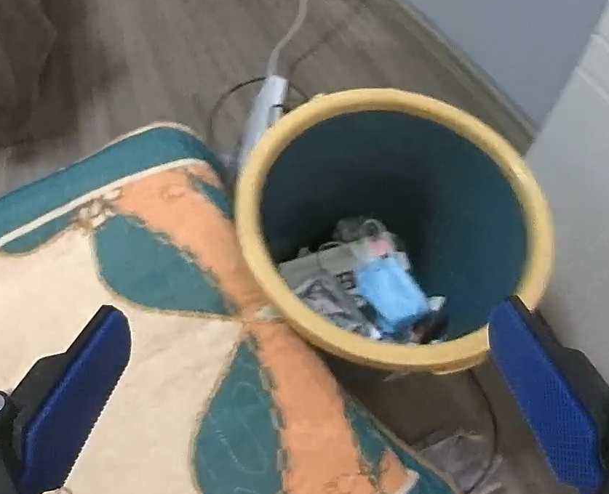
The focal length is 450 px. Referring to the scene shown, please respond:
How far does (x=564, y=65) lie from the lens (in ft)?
1.819

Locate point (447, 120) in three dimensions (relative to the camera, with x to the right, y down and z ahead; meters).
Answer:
(0.136, -0.117, 0.396)

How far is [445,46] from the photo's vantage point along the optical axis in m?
0.775

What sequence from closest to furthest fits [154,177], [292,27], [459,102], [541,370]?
[541,370]
[154,177]
[459,102]
[292,27]

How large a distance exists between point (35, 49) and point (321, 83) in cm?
57.5

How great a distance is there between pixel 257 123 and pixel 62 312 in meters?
0.435

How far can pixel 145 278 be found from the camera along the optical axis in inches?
12.97

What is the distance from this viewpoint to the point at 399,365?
27.9 cm

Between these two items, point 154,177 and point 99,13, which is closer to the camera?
point 154,177

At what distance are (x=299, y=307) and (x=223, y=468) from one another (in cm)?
12.1

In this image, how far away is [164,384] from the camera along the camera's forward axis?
0.960 feet

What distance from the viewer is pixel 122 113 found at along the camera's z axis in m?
0.730

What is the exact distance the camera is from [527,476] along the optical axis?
468mm

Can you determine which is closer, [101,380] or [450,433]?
[101,380]

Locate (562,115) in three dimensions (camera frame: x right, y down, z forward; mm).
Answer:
(289, -138, 424)

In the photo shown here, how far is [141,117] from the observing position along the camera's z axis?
0.729 m

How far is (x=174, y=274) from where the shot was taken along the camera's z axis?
1.086 ft

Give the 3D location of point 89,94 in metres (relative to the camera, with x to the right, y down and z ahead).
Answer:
(-0.415, -0.279, 0.752)

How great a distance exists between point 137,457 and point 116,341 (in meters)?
0.215

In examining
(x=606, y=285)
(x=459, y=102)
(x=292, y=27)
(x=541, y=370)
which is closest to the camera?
(x=541, y=370)

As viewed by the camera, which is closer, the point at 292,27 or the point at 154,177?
the point at 154,177

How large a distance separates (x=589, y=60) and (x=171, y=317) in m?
0.454

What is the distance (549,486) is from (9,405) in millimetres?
612
